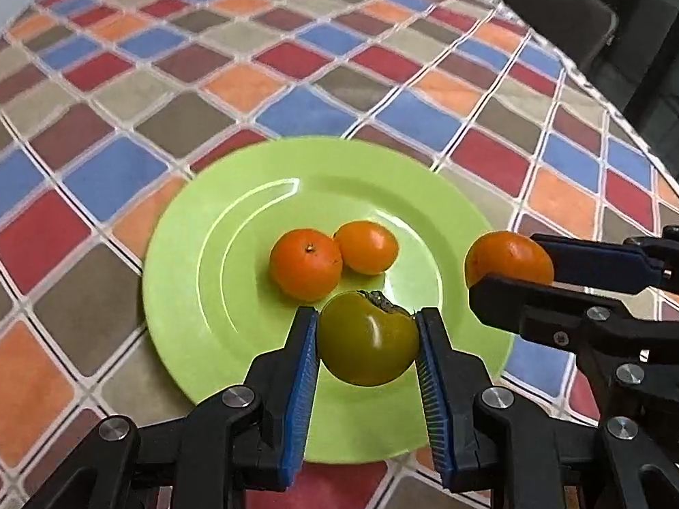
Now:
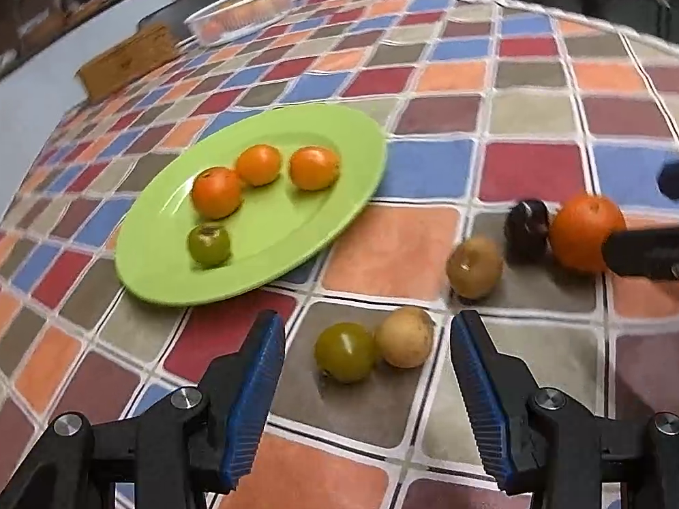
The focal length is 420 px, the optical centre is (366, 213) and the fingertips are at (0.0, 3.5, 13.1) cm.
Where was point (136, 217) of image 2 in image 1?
[177, 217]
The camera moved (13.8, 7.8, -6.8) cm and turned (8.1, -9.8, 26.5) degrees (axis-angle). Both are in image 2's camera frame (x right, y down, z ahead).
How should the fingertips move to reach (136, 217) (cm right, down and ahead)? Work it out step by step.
Same point in image 1: (177, 217)
Lens distortion: too large to triangulate
Depth ≈ 30.6 cm
Right of the camera ≈ -18.8 cm
Down from the camera ≈ 0.4 cm
From the fingertips = (right, down, depth) − fingertips = (-18.8, 0.4, 30.6) − (0.0, 3.5, 13.1) = (-18.8, -3.1, 17.5) cm
Is that point where the fingertips would close? no
